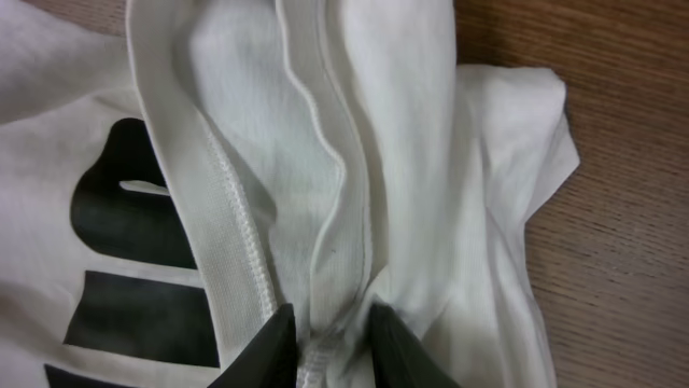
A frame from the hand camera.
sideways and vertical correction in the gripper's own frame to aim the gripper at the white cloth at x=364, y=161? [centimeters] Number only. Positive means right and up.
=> (0.7, 3.8)
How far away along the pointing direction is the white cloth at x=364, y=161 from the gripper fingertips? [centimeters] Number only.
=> 2.2
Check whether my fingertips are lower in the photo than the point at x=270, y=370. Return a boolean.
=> False
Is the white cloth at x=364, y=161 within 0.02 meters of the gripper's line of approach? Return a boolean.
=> False
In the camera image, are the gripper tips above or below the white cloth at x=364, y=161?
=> Below
